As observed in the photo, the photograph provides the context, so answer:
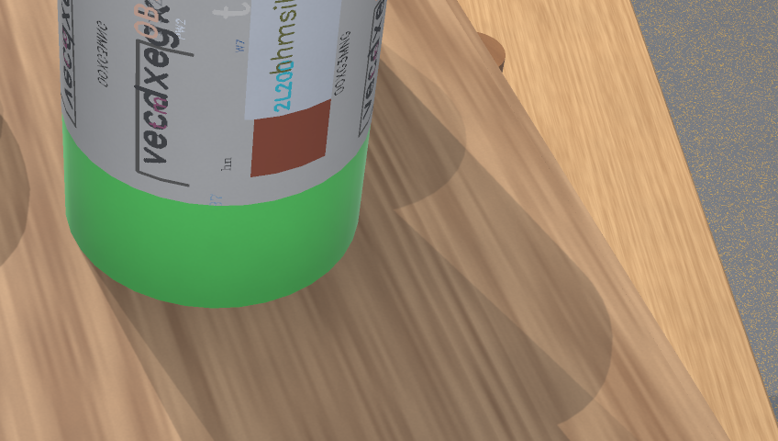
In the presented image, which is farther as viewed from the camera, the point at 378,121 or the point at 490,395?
the point at 378,121

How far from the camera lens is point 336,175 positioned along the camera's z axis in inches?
18.18

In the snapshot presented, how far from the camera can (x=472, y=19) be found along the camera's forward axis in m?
1.180

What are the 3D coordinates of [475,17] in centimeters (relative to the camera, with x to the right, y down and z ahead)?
(6.1, -14.2, 118.2)

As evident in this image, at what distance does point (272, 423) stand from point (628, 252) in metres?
0.607

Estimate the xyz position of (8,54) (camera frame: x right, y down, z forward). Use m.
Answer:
(-0.123, -0.054, 0.545)

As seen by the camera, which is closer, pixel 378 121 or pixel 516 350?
pixel 516 350

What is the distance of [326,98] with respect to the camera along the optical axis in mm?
435

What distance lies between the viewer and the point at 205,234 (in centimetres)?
45.4

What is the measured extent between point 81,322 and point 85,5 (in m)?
0.095

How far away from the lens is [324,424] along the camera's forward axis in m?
0.448

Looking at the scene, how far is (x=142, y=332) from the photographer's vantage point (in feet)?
1.526

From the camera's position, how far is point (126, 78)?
1.391ft

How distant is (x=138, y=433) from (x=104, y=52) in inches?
3.91

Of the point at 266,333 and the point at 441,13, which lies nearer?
the point at 266,333

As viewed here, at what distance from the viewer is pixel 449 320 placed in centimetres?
48.1

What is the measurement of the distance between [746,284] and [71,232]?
1.583 metres

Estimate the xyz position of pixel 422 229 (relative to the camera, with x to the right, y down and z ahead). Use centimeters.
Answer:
(1.0, 0.3, 50.6)

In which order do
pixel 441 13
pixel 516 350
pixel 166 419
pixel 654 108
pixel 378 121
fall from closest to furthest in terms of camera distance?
1. pixel 166 419
2. pixel 516 350
3. pixel 378 121
4. pixel 441 13
5. pixel 654 108

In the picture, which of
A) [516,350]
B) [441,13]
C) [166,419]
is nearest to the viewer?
[166,419]

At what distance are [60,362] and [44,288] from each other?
0.028m

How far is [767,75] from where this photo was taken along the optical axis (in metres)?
2.282

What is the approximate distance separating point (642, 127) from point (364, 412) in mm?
694
